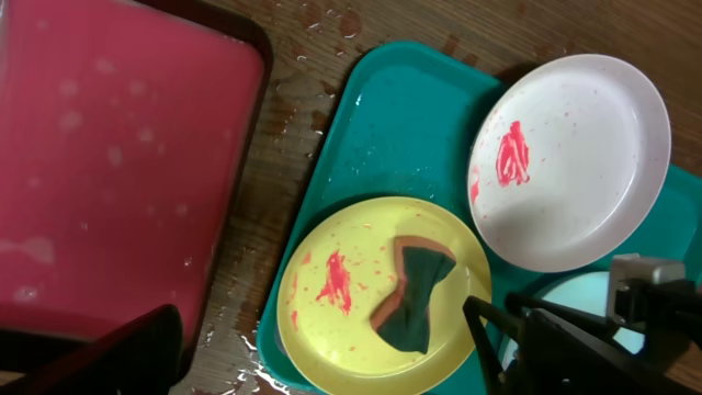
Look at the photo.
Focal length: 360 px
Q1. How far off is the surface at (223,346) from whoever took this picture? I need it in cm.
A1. 30.3

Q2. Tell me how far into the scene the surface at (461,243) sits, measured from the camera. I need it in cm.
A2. 31.6

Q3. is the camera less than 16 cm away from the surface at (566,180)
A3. no

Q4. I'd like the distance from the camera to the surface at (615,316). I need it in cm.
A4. 21.2

